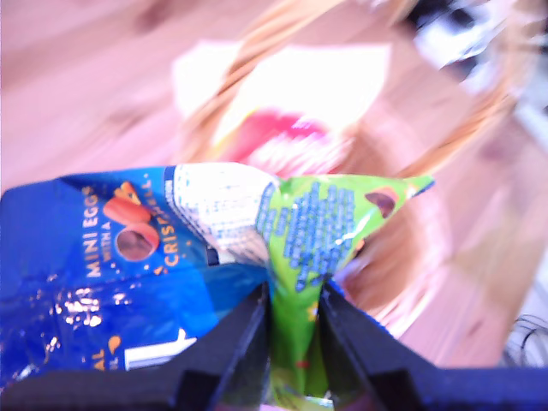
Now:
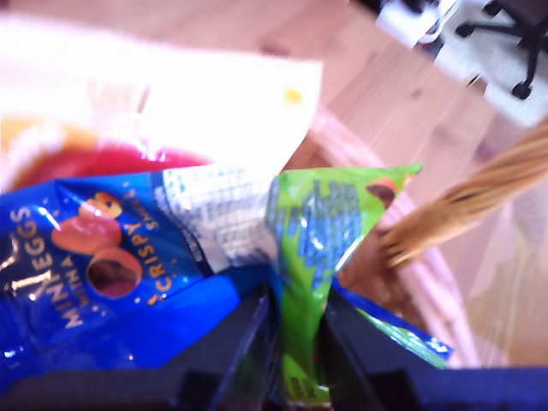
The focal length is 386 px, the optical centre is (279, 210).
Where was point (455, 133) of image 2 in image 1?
[463, 136]
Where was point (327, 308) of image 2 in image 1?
on the gripper
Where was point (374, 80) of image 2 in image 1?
[403, 93]
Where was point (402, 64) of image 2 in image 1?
[426, 82]
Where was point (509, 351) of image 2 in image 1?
[485, 287]
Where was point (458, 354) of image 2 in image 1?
[447, 282]
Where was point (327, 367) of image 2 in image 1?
on the gripper
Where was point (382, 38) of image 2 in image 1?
[412, 61]
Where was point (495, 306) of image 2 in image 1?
[479, 257]
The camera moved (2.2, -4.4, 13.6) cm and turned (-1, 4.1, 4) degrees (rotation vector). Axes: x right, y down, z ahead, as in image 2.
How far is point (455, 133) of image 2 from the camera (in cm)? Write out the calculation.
Same point in image 1: (463, 136)
Lens distortion: small
With the camera's turn undone = (463, 136) rotated by (1, -4.1, -4) degrees = (425, 120)
Disparity in x = 425 − 455 = -30 px
Pixels from centre = 425 − 279 = 146 px
Depth = (focal length × move right − pixels from centre × move ahead) ÷ disparity = (386 × 2.2 − 146 × 13.6) ÷ (-30) = (849.2 − 1985.6) ÷ (-30) = -1136.4 ÷ (-30) = 37.9 cm
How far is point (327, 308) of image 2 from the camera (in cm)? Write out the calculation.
Same point in image 1: it moves with the camera, so can't triangulate
Estimated depth ≈ 10.8 cm
